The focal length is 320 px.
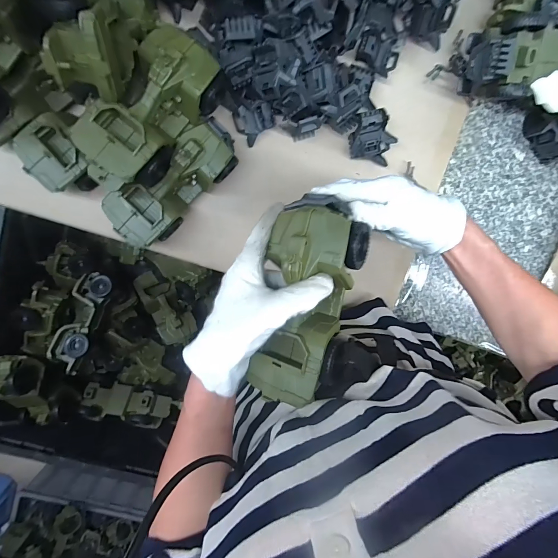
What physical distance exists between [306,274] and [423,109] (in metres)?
0.357

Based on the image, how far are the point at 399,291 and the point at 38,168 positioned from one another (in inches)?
20.51

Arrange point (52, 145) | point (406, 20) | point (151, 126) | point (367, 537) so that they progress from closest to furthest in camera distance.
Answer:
point (367, 537) < point (151, 126) < point (52, 145) < point (406, 20)

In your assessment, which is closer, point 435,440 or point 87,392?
point 435,440

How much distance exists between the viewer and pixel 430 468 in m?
0.186

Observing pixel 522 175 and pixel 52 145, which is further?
pixel 522 175

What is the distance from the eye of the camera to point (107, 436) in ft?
2.150

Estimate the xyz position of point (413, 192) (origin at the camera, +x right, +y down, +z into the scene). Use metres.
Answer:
(0.133, -0.085, 0.322)

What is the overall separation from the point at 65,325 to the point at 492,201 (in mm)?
757

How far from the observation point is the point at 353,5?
37.1 cm

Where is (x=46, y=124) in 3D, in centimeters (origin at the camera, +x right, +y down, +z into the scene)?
(-28.1, -18.6, 39.2)

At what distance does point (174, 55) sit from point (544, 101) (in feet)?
1.456

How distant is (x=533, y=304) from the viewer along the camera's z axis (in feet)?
1.019

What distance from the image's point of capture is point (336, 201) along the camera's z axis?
0.294 metres

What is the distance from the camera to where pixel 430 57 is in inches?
17.95

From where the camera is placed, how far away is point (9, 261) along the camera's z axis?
548 mm

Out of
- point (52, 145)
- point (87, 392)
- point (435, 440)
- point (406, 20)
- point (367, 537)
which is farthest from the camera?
point (87, 392)

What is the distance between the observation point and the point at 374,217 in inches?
12.54

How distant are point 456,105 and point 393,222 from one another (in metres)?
0.286

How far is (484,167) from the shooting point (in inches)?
19.28

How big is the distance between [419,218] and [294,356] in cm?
18.5

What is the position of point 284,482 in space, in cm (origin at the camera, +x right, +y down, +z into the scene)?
(0.4, 14.4, 23.0)

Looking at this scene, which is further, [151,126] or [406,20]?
[406,20]
